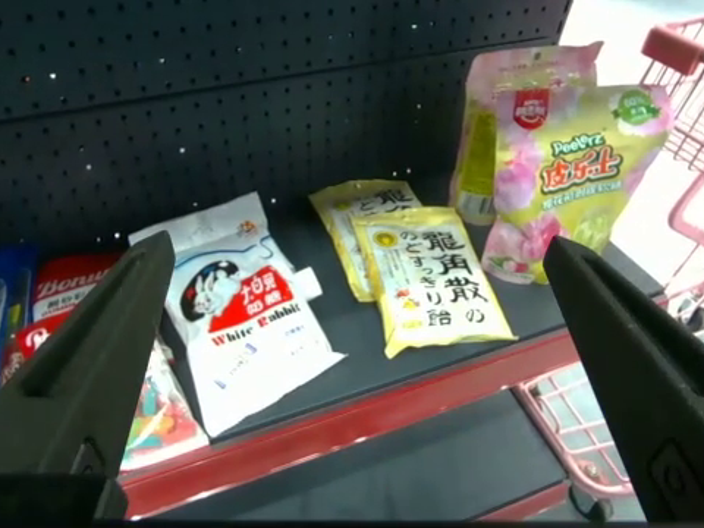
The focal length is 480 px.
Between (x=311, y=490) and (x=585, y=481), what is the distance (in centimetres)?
43.9

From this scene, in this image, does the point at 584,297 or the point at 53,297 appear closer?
the point at 584,297

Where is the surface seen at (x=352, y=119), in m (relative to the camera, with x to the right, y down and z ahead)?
(0.000, -0.173, 0.584)

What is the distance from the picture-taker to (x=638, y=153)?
48.2 centimetres

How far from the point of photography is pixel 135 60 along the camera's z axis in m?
0.447

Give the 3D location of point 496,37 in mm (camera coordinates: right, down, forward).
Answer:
(173, -272, 591)

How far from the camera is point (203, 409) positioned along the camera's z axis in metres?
0.410

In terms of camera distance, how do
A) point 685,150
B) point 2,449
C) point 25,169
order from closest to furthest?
point 2,449 < point 25,169 < point 685,150

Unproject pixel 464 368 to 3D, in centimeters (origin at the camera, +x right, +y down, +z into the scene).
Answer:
(10.9, 10.4, 47.6)

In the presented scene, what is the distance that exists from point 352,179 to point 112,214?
30.0 centimetres

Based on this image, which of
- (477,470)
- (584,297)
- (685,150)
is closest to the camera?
(584,297)

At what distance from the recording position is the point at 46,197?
0.492 metres

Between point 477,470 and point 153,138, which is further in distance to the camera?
point 477,470

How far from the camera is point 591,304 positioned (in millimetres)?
110

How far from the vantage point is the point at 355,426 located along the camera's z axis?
451 mm

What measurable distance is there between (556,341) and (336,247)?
0.845 feet

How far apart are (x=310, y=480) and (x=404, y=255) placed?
1.446 ft

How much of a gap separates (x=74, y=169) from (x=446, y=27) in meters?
0.438

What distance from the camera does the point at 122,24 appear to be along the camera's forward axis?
0.425 meters

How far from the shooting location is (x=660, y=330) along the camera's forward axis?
0.097 m

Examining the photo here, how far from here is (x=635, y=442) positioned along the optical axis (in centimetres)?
9.4

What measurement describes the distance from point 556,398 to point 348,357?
604 mm

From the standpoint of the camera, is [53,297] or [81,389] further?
[53,297]
